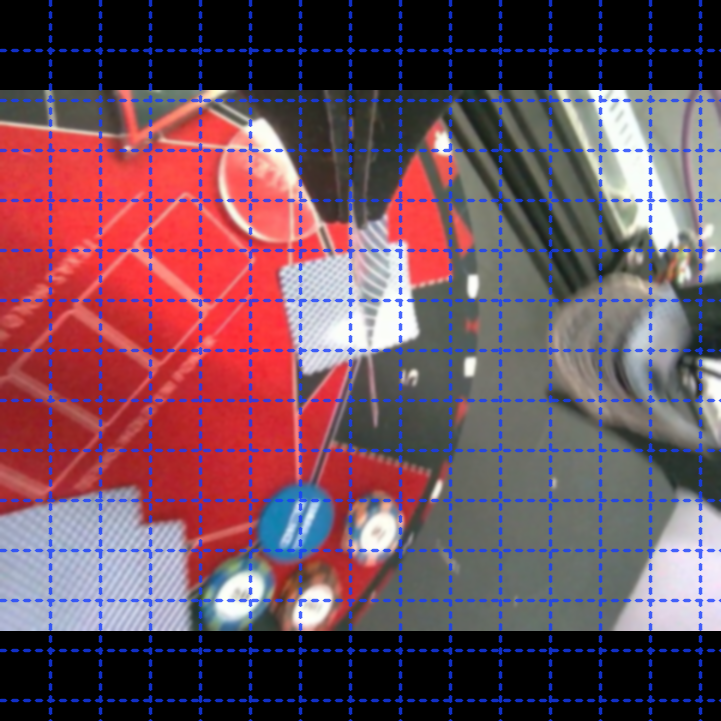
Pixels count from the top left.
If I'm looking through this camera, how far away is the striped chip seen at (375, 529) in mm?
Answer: 294 mm
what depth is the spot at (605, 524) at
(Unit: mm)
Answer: 475 mm
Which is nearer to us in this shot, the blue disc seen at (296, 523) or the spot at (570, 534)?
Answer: The blue disc seen at (296, 523)
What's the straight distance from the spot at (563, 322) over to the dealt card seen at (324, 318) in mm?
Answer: 143 mm
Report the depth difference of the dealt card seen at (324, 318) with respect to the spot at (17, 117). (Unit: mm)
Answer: 83 mm
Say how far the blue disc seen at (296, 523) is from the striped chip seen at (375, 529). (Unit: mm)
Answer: 53 mm
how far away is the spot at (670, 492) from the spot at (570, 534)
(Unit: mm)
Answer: 197 mm
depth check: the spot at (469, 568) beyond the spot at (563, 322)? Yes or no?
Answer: Yes
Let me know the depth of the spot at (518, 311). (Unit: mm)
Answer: 351 mm
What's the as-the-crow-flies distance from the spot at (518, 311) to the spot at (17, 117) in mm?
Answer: 316 mm
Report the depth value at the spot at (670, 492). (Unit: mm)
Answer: 542 mm
